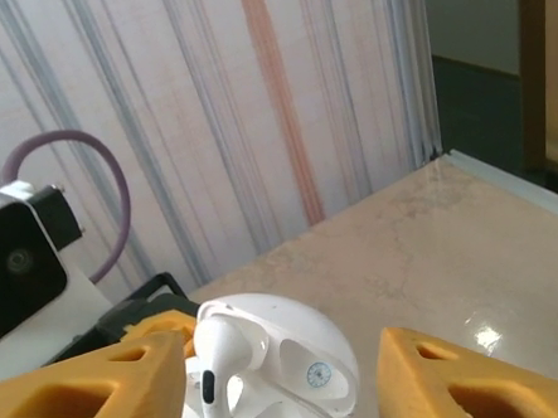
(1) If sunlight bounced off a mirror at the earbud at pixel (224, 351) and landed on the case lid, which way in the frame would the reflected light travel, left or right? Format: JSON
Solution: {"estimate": "right"}
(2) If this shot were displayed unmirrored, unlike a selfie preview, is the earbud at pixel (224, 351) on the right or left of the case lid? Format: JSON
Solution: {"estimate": "left"}
